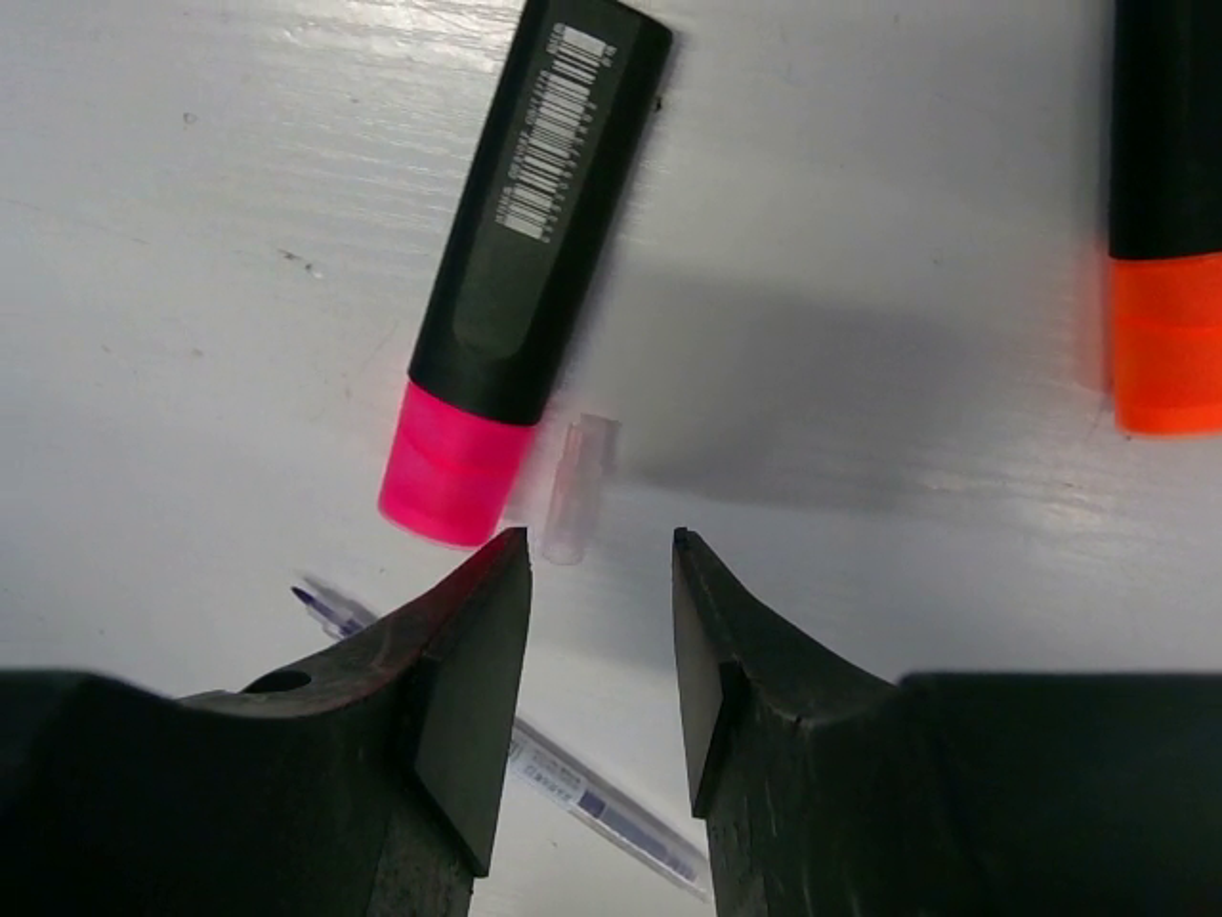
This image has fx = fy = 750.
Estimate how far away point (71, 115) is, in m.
0.14
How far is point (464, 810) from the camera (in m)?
0.10
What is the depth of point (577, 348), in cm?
15.0
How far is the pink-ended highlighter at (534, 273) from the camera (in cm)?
12.9
